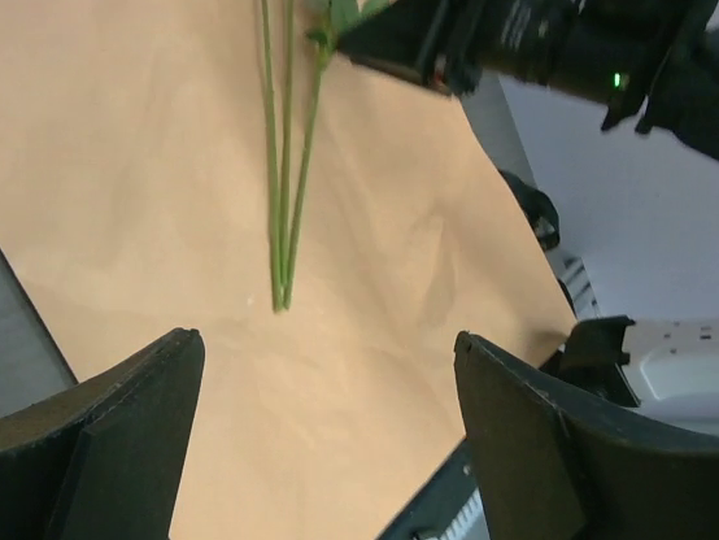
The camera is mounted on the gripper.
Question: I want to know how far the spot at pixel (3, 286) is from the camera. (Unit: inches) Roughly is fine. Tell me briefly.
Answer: The depth of the spot at pixel (3, 286) is 11 in.

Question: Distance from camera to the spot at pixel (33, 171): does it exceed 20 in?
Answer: No.

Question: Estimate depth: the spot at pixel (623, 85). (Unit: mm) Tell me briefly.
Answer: The range from the camera to the spot at pixel (623, 85) is 305 mm.

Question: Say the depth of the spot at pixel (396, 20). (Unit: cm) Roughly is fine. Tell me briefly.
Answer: The distance from the camera to the spot at pixel (396, 20) is 36 cm.

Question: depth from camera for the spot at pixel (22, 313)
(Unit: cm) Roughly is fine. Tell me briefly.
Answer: From the lens, the spot at pixel (22, 313) is about 28 cm away.

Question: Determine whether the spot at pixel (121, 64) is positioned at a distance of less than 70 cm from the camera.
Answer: Yes.

